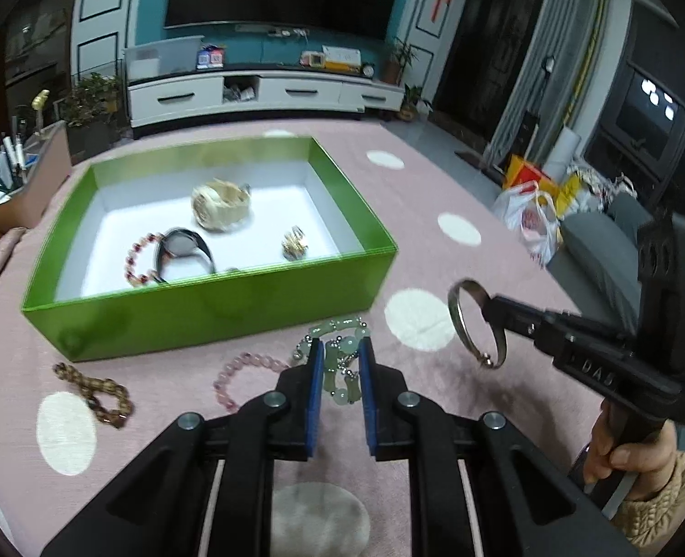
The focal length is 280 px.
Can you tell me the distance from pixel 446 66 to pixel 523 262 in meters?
2.826

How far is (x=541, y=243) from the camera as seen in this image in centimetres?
84.1

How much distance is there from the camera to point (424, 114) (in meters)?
2.483

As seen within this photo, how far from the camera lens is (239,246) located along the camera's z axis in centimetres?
26.1

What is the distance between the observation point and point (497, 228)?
0.407 metres

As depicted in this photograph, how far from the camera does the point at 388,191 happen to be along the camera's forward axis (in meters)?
0.397

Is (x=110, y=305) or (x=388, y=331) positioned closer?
(x=110, y=305)

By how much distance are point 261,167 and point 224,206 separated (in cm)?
8.9

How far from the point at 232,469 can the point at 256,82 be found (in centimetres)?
195.9

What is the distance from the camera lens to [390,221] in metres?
0.343

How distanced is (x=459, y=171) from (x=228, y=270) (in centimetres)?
189.4

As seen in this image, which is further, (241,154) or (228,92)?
(228,92)

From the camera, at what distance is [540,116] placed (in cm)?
142.9

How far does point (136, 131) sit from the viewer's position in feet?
3.978

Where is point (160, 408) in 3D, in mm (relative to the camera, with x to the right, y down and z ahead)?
(-126, 91, 148)

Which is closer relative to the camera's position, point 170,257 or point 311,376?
point 311,376

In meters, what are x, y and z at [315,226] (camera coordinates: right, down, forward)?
(-0.030, -0.056, 0.302)

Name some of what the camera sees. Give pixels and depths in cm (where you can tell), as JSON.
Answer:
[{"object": "pink dotted cloth", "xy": [431, 241], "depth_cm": 33.5}, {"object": "jade-green bead bracelet", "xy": [341, 364]}, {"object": "green box", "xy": [212, 305], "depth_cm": 15.9}]
